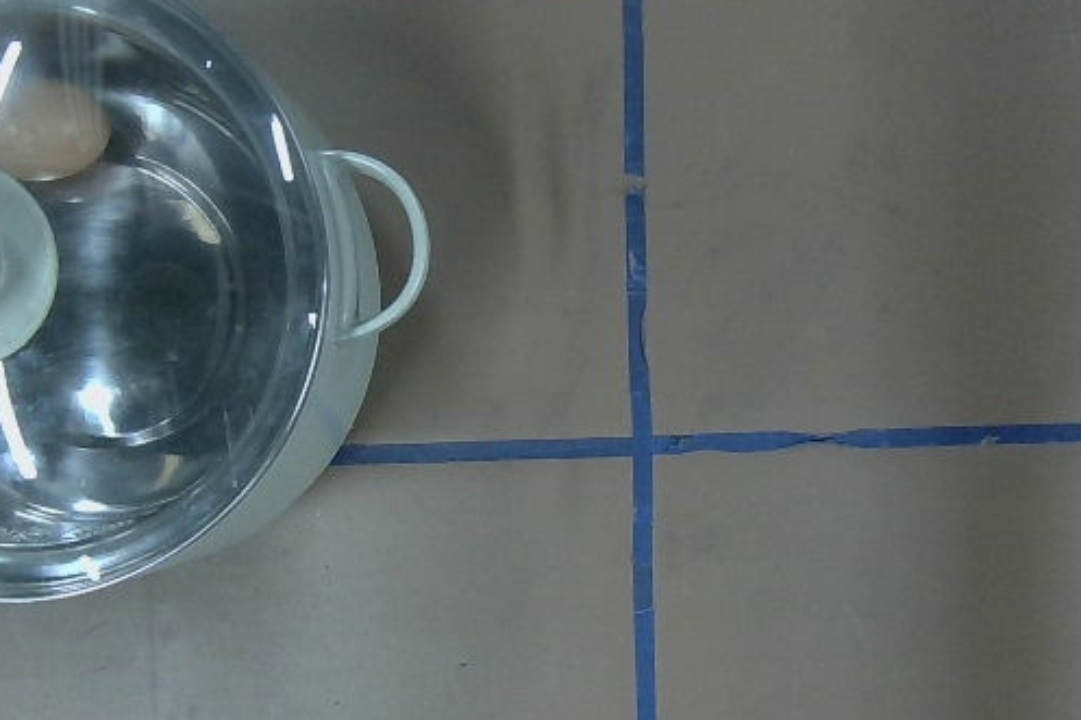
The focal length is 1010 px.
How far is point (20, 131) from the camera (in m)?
0.422
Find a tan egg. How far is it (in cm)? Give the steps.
Position in the image: (46, 133)
Opposite edges: (38, 81), (38, 179)
Size in pixels = 179 - 81 = 98 px
Real size ≈ 4.1 cm
Depth = focal length * real size / size in pixels = 1010 * 4.1 / 98 = 42.3 cm
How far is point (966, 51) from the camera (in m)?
0.496
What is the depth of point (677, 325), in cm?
50.3
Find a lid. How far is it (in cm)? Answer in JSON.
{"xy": [81, 264], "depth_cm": 45.3}
